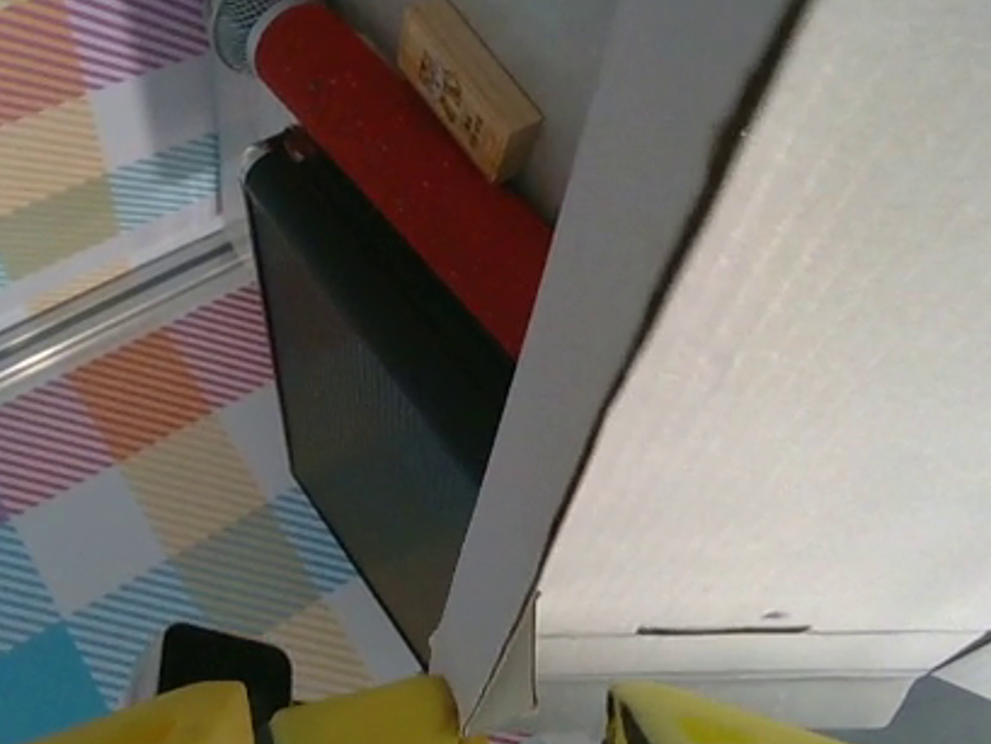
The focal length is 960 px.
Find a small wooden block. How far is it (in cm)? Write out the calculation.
Location: (451, 66)
Endpoints: (405, 11), (525, 159)
Span in the image = √((525 − 405)² + (159 − 11)²) = 191 px
Real span ≈ 6.4 cm
Depth = focal length × real span ÷ span in the image = 960 × 6.4 ÷ 191 = 32.2 cm
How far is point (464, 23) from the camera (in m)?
0.31
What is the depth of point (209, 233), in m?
0.79
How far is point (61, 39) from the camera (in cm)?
50.4
